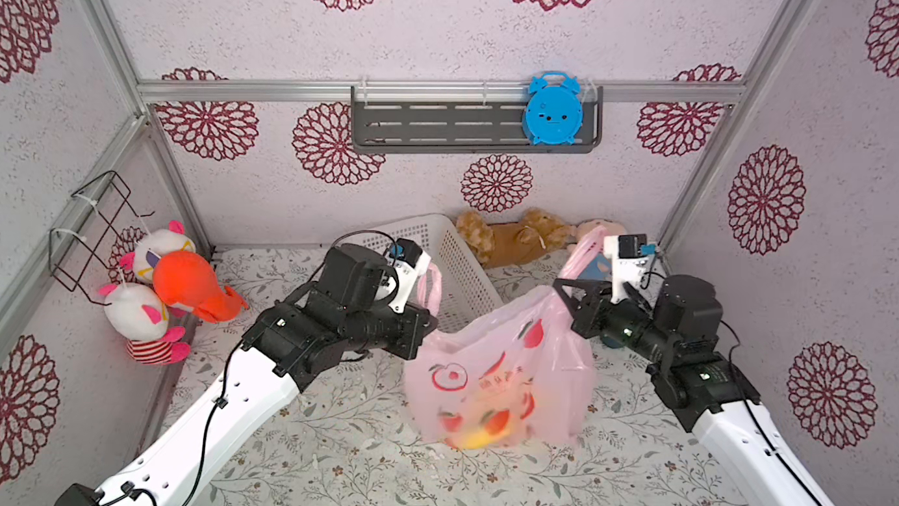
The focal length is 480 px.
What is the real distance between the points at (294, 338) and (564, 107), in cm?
71.2
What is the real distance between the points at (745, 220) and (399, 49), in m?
0.778
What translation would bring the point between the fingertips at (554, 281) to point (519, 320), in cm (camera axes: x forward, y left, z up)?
0.8, 5.1, -6.0
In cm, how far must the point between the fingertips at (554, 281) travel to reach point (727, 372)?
25.9
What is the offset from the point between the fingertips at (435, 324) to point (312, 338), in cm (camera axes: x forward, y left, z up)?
-22.9, 13.2, 0.1
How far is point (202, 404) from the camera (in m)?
0.447
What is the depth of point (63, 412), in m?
0.779
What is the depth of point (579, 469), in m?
0.883
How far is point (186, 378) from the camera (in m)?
0.998
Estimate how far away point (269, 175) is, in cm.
111.6
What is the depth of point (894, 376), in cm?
68.8
